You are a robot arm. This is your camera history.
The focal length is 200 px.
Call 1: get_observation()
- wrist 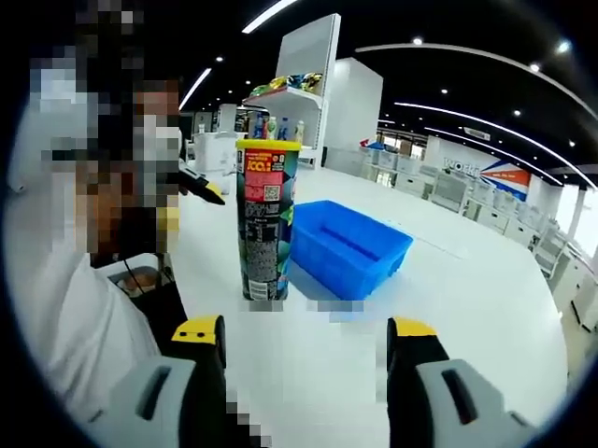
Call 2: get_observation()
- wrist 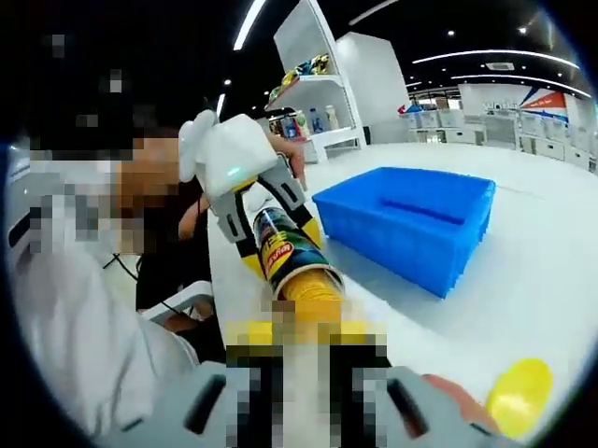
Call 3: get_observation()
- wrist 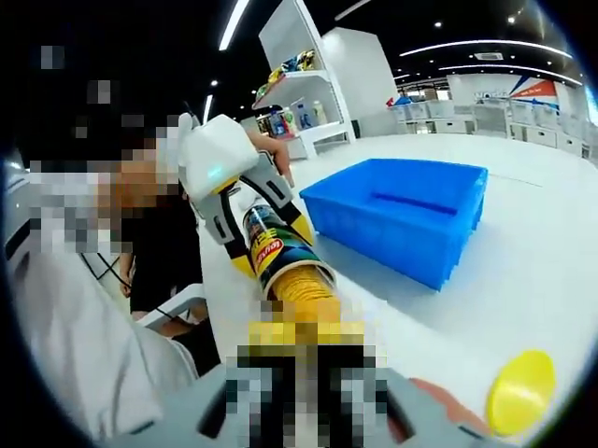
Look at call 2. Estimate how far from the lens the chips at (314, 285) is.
14.2cm
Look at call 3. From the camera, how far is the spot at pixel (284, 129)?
116.1cm
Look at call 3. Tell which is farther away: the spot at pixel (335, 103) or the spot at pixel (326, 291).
the spot at pixel (335, 103)
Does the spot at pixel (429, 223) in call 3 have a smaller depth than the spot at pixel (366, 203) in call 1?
yep
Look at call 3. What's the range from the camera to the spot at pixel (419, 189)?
27.7cm
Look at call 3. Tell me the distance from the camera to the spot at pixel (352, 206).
19.6cm
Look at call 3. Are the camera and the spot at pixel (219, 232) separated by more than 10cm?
yep
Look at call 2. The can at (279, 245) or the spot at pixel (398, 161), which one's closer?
the can at (279, 245)
